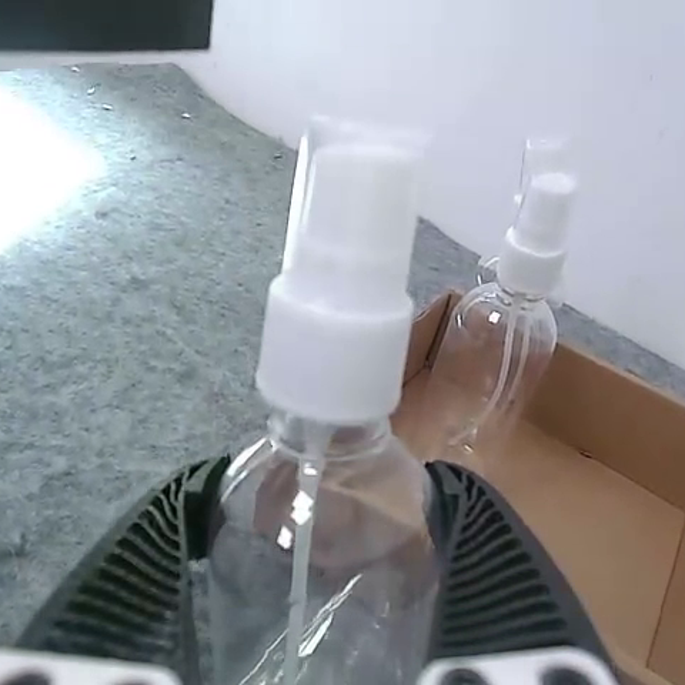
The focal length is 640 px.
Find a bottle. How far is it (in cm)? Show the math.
Pixel: (498, 346)
Endpoints: (461, 301), (555, 339)
Size in pixels = √((555 − 461)² + (339 − 301)²) = 101 px
Real size ≈ 4.0 cm
Distance from the camera = focal length × real size / size in pixels = 640 × 4.0 / 101 = 25.3 cm
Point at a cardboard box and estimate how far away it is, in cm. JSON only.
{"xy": [628, 481], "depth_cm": 33.0}
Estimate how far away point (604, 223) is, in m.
0.446
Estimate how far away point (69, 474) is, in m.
0.261
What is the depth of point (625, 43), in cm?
40.0
